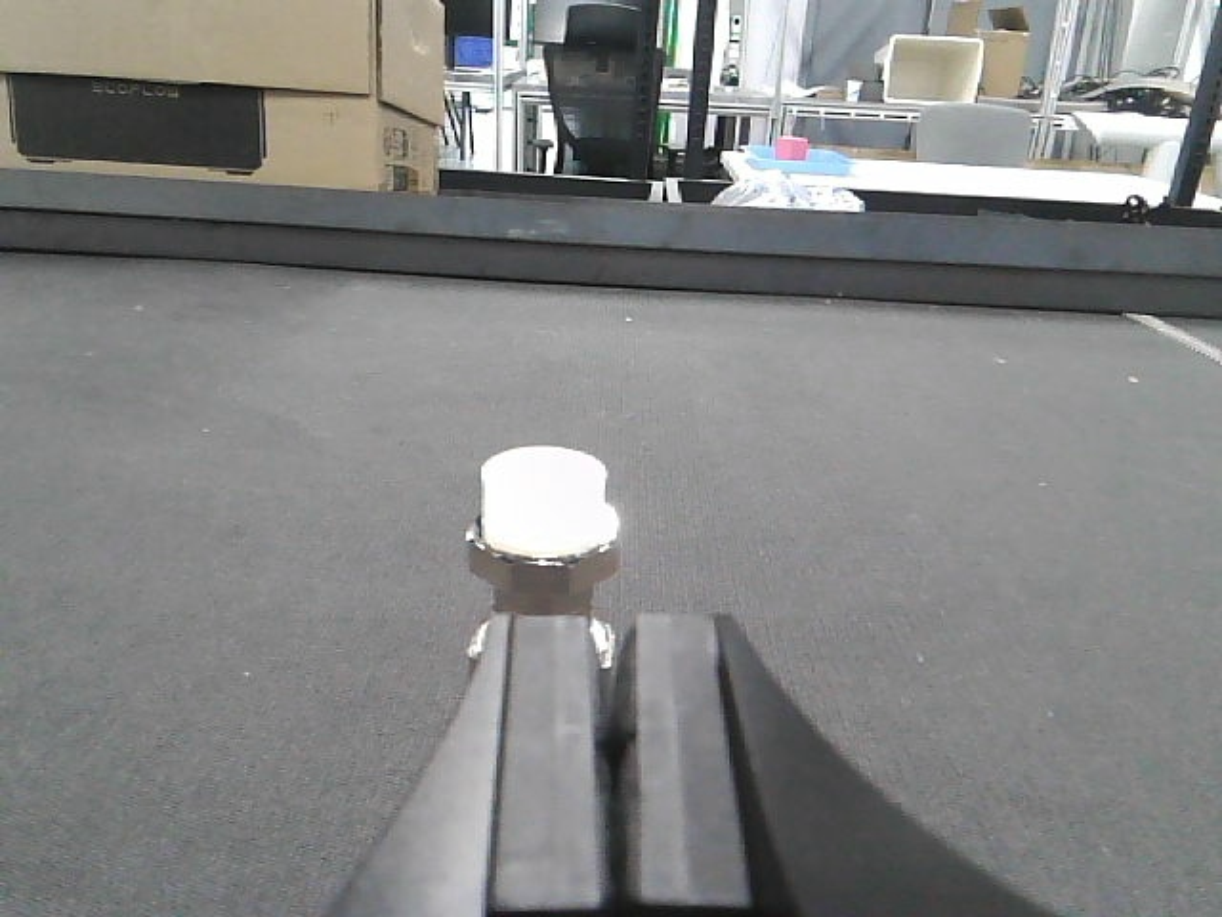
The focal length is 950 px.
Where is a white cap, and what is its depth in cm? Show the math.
Location: (545, 507)
Opposite edges: (482, 502), (604, 502)
Size in pixels = 604 - 482 = 122 px
Real size ≈ 3.7 cm
Distance from the camera = focal length · real size / size in pixels = 950 · 3.7 / 122 = 28.8 cm
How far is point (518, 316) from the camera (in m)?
0.815
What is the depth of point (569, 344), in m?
0.749
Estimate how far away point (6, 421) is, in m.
0.561
